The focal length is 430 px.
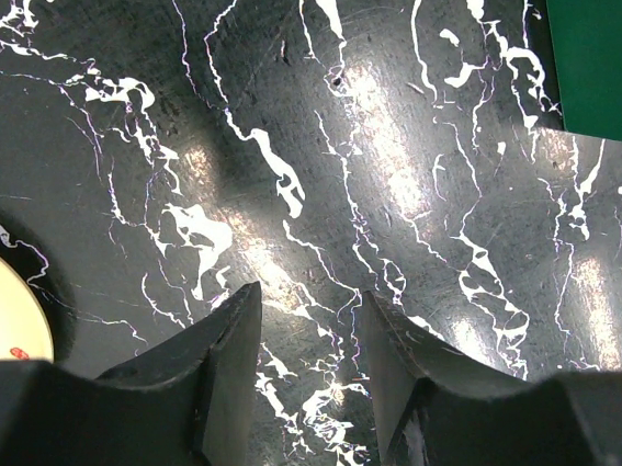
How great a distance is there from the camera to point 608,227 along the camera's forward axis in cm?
26.9

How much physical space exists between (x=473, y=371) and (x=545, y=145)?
21.2 cm

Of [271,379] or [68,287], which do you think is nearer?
[68,287]

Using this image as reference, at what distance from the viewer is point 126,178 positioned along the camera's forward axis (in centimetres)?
22.0

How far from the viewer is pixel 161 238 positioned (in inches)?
9.20

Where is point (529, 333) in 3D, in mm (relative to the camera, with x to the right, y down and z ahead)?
(151, 70, 290)

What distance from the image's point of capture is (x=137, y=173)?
0.22 m

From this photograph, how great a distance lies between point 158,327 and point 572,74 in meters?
0.27

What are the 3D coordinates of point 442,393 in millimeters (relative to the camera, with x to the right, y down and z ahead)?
(19, 23, 59)

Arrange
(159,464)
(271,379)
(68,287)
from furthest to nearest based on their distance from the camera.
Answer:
1. (271,379)
2. (68,287)
3. (159,464)

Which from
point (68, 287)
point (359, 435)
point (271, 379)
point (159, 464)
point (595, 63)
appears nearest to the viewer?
point (159, 464)

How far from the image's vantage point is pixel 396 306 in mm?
268

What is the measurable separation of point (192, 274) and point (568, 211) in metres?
0.23

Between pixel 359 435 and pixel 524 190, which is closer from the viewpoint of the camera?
pixel 524 190

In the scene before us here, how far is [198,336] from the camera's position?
0.10 meters

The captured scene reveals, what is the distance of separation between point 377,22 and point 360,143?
59mm

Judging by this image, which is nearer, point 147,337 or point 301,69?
point 301,69

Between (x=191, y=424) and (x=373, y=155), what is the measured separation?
0.19 meters

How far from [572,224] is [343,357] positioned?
0.17 m

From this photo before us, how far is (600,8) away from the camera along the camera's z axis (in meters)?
0.19

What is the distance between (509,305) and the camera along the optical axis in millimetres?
280

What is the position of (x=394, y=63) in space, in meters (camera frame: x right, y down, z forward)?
(0.042, -0.087, 0.218)

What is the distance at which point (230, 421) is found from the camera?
9.8 centimetres
